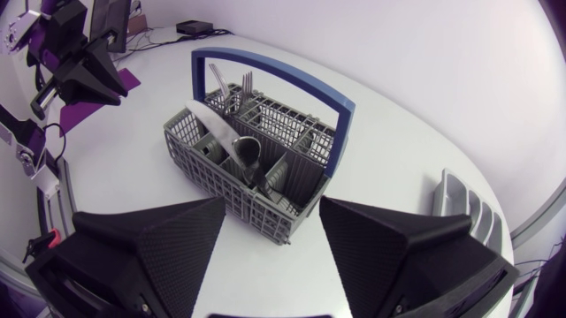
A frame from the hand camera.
1.2 inches: is point (361, 285) farther than that from the camera? Return JSON.
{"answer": true}
How far apart, point to point, are point (333, 177) and point (446, 147) (inches)? Return JSON.
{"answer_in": 18.1}
How far back from the lens is point (297, 273) (inches)? Return JSON.
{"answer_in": 9.7}
